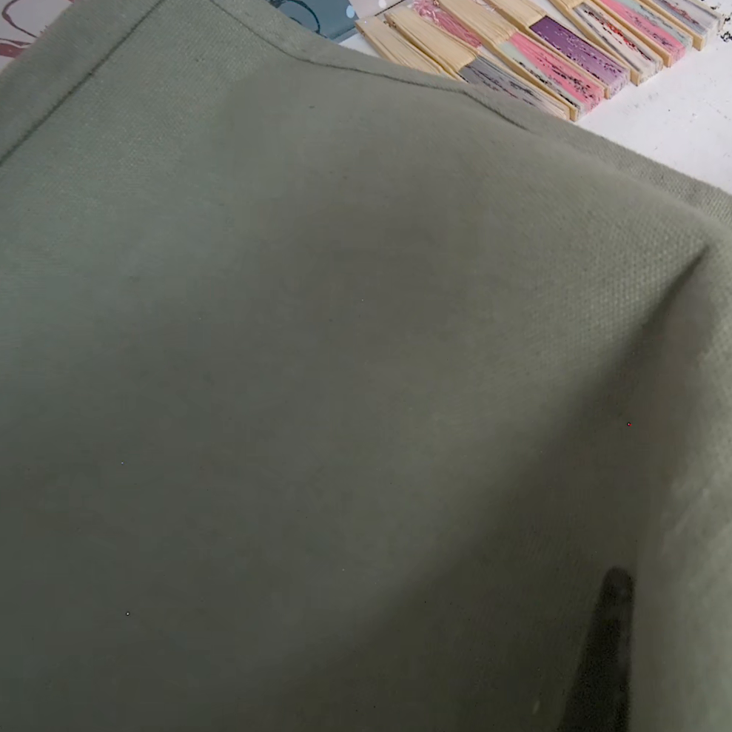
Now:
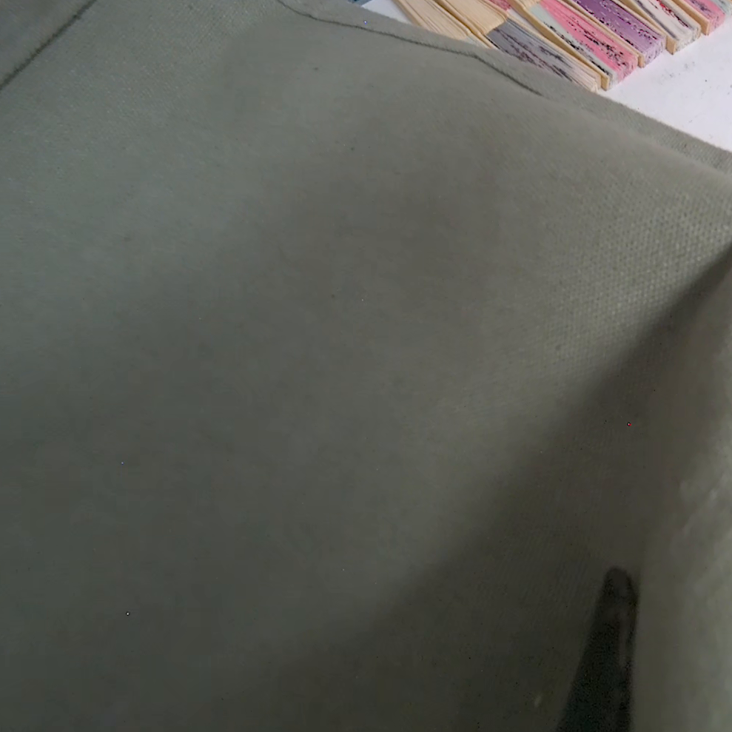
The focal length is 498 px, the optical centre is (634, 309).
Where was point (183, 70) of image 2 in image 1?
[169, 122]
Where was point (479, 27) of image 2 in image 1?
[450, 64]
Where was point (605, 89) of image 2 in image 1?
[574, 120]
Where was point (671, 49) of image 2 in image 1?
[635, 82]
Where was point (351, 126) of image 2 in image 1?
[331, 170]
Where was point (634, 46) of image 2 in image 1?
[600, 80]
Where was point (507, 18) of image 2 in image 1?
[478, 55]
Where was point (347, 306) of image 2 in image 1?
[330, 334]
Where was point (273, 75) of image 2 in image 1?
[256, 125]
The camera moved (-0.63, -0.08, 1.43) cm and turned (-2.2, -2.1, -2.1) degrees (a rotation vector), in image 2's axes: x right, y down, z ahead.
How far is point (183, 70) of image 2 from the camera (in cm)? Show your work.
Match in image 1: (169, 122)
Lens distortion: small, but non-square pixels can throw off triangulation
Estimated depth: about 15.4 cm
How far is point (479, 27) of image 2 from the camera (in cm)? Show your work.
Match in image 1: (450, 64)
Lens distortion: small, but non-square pixels can throw off triangulation
Estimated depth: about 40.0 cm
